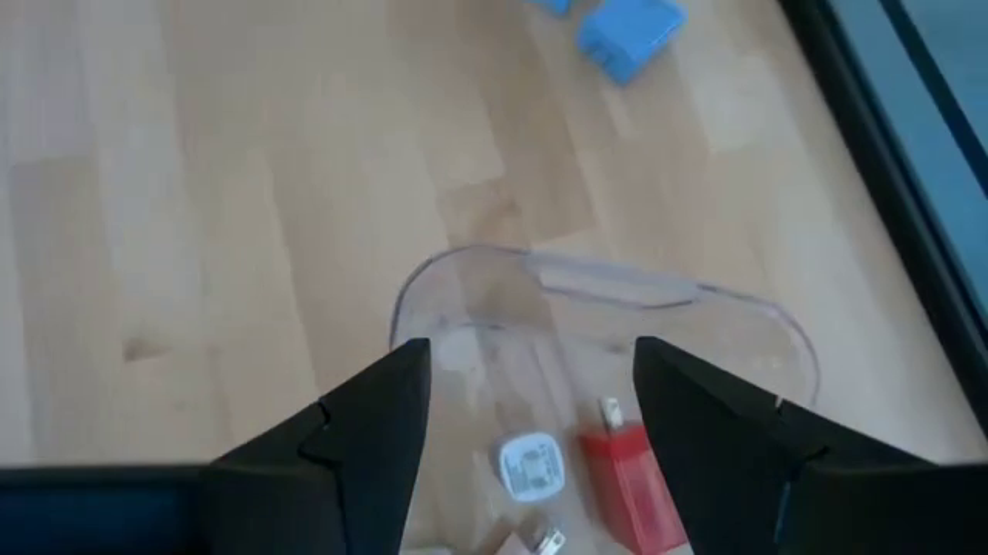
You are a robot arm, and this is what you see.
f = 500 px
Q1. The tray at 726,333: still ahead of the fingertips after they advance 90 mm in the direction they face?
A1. yes

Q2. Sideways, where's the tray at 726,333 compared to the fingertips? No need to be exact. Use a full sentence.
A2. The side offset from the fingertips to the tray at 726,333 works out to 133 mm to the right.

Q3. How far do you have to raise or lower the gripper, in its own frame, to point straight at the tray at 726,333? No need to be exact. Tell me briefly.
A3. Shift 87 mm down.

